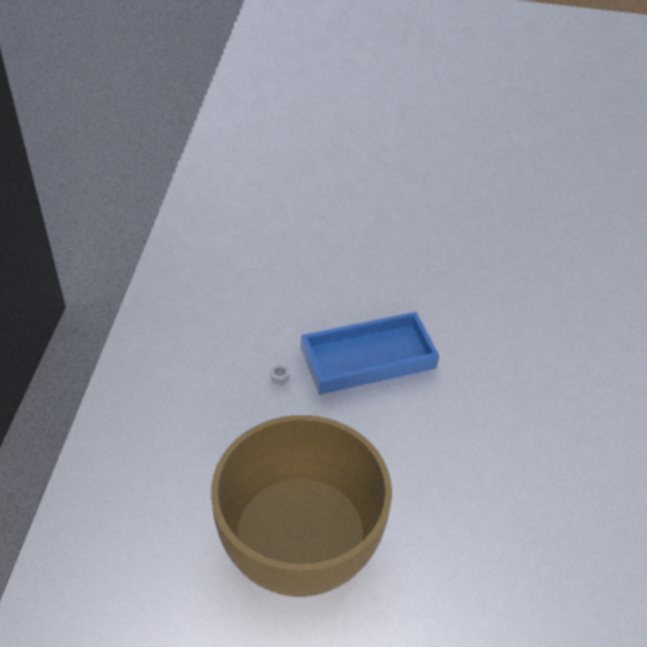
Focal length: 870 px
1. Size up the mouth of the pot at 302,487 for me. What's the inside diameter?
3.7 inches.
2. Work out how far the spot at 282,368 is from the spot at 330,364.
1.4 inches.
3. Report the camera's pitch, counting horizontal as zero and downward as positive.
47°.
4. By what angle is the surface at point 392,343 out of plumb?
90°.
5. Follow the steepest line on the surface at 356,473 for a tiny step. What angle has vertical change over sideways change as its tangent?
78°.
